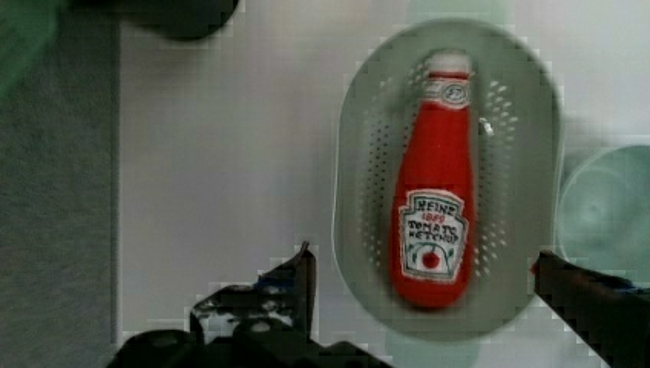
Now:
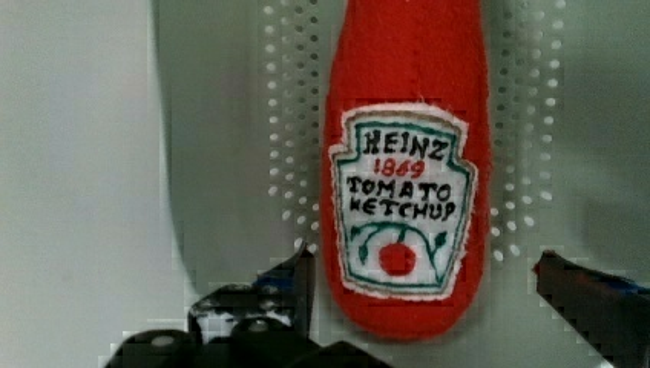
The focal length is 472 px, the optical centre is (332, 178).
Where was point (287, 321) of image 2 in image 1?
on the gripper
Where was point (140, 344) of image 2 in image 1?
on the gripper
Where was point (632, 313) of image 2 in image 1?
on the gripper
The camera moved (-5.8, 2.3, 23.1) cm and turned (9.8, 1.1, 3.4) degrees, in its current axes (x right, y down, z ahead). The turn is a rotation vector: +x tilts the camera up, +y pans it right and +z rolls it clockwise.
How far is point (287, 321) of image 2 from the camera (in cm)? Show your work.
In image 1: it moves with the camera, so can't triangulate
Depth by eye ≈ 10.9 cm
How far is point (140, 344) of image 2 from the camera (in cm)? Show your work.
In image 1: it moves with the camera, so can't triangulate
Depth by eye ≈ 9.6 cm
